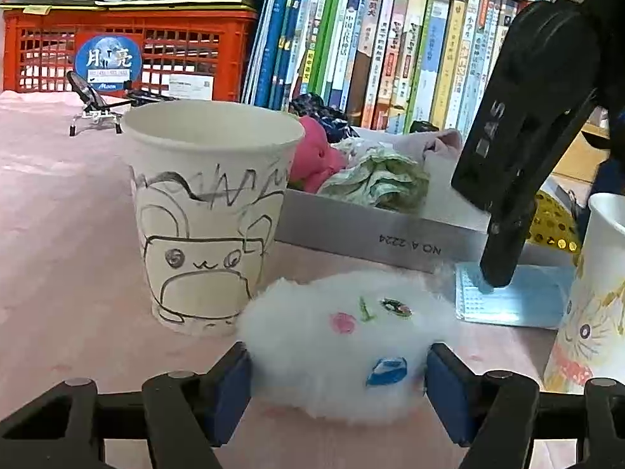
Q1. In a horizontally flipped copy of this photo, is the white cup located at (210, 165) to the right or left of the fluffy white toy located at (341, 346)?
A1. right

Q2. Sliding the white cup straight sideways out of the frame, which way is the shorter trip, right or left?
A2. left

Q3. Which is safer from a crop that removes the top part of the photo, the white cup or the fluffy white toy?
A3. the fluffy white toy

